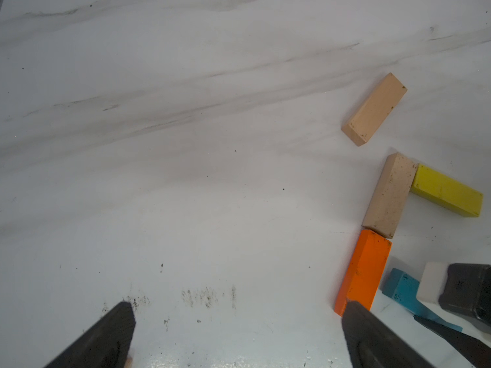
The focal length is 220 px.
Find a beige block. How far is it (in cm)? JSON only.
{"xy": [383, 216], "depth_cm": 23.5}
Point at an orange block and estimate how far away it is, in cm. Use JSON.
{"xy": [365, 270], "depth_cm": 22.6}
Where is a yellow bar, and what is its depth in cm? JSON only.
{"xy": [435, 186], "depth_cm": 24.9}
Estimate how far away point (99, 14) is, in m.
0.235
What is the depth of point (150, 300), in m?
0.208
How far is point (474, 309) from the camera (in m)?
0.132
